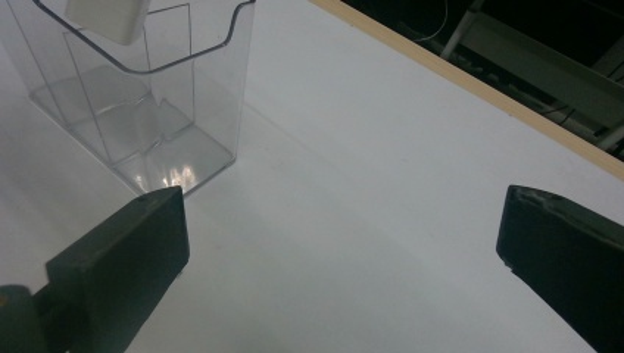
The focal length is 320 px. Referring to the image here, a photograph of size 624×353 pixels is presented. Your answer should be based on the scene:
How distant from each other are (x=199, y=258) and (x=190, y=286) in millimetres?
14

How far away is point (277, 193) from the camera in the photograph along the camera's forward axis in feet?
0.65

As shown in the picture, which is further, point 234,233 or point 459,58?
point 459,58

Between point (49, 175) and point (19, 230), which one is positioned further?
point (49, 175)

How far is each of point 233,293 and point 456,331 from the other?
0.392 feet

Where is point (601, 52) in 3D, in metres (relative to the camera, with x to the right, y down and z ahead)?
(1.182, -0.508, 1.293)

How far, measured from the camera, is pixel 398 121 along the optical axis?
0.897 feet

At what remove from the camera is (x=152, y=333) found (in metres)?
0.14

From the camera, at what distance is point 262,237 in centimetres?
17.7

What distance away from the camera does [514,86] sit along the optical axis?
1.64 metres

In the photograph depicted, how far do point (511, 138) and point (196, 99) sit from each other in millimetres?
286

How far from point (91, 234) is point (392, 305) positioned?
149mm

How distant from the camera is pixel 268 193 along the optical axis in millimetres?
196

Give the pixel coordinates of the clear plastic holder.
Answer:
(139, 103)

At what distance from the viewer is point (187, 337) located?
13.7cm

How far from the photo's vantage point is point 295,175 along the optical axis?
0.21 metres

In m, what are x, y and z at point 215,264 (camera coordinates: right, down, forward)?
(-0.048, 0.044, 0.161)
